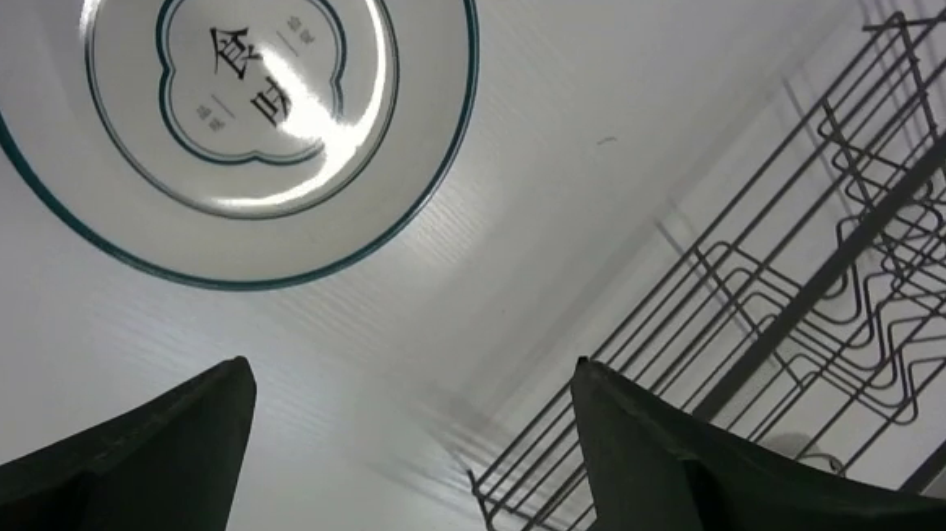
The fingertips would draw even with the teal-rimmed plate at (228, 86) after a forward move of 134 mm.
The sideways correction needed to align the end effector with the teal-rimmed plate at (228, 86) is 72 mm left.
